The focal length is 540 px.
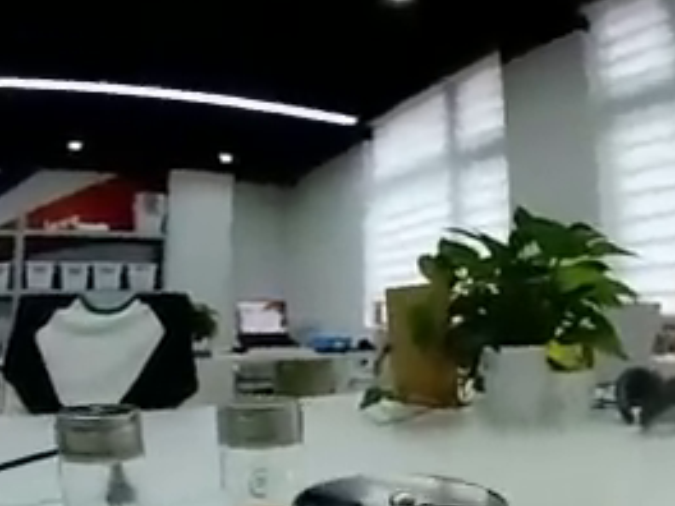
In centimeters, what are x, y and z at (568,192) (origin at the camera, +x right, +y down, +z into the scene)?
(122.0, -34.5, 267.5)

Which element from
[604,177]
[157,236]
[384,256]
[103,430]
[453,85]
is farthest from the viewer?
[157,236]

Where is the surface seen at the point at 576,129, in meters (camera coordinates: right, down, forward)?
(1.267, -0.703, 2.661)

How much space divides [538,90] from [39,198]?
4.518m

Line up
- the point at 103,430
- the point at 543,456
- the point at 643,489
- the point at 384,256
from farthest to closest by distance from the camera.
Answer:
the point at 384,256 > the point at 543,456 > the point at 643,489 > the point at 103,430

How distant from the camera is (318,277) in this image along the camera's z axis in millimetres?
5231

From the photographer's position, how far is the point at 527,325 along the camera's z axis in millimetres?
829

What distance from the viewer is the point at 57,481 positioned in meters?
0.505

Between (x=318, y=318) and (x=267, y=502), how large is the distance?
492.3 cm

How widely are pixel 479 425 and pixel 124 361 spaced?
0.762 metres

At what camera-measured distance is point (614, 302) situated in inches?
33.04

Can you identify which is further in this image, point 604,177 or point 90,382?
point 604,177

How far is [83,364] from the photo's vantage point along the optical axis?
1.093 m

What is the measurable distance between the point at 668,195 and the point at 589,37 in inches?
41.24

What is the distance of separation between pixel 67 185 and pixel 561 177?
4477 millimetres

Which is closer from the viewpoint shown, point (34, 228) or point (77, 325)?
point (77, 325)

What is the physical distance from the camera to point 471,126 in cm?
344.5

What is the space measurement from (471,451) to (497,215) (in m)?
2.706

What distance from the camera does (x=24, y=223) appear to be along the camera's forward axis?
14.527ft

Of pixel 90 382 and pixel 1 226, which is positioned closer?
pixel 90 382

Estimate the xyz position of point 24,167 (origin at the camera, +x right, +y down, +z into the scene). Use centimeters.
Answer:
(-316.0, -93.7, 472.3)

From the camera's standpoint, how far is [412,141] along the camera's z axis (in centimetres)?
404.6

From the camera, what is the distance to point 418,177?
3.957 m
